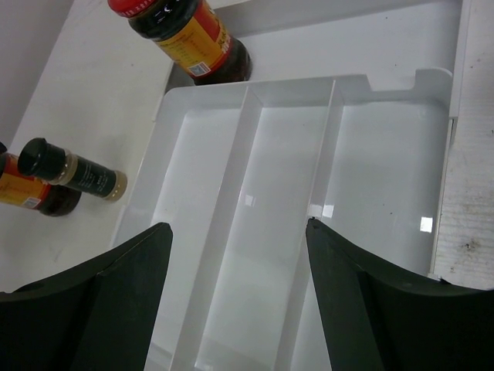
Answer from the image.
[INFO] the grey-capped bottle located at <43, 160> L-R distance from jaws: 19 cm left
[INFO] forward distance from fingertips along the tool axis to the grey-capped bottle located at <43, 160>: 13 cm
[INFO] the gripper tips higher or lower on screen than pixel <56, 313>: higher
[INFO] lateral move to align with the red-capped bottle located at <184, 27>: 5 cm left
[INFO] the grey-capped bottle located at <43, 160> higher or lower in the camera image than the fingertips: higher
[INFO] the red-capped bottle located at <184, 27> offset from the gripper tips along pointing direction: 18 cm
